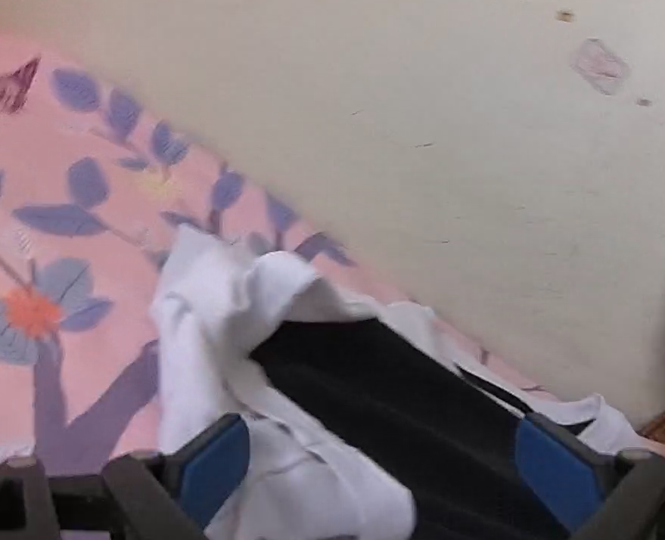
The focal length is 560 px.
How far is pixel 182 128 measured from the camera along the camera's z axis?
35.3 centimetres

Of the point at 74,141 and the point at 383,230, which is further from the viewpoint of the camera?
the point at 383,230

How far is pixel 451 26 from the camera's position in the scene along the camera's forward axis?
302 millimetres

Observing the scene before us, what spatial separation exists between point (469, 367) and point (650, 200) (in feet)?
0.561

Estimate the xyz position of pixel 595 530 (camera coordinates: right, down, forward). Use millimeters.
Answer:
(36, 36, 66)

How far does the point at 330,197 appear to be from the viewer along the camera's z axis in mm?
366

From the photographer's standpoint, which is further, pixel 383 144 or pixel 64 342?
pixel 383 144

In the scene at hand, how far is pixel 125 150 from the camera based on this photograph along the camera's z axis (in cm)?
33.3

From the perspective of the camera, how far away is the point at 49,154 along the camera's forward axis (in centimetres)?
29.2

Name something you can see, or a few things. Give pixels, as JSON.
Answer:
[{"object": "crumpled white garment", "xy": [240, 318]}, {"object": "black garment", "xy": [406, 417]}]

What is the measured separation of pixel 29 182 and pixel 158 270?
88 mm

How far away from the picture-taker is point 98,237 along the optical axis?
267mm

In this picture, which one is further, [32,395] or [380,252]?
[380,252]

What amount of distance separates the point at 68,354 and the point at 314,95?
8.34 inches

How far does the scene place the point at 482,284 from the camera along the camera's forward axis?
1.260 feet

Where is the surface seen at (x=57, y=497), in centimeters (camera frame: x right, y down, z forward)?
(-4.8, 3.8, 8.2)

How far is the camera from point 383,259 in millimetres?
384

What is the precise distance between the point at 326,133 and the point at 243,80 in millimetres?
63
